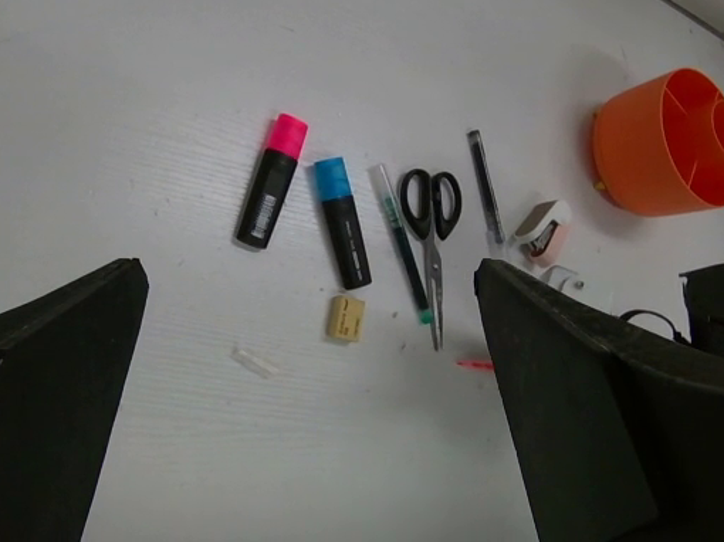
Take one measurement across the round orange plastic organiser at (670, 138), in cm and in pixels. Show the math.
Real size ~ 13.7 cm
Edges: (660, 77), (680, 212)
Size in the image = sqrt((680 - 660)**2 + (212 - 77)**2) = 136 px
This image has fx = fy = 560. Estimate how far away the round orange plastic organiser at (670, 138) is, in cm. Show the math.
Depth = focal length * real size / size in the image = 560 * 13.7 / 136 = 56.4 cm
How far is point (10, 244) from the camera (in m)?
0.336
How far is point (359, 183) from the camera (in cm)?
46.5
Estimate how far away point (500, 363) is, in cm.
13.2
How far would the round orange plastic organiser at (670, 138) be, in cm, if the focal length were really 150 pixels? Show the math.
Depth = focal length * real size / size in the image = 150 * 13.7 / 136 = 15.1 cm
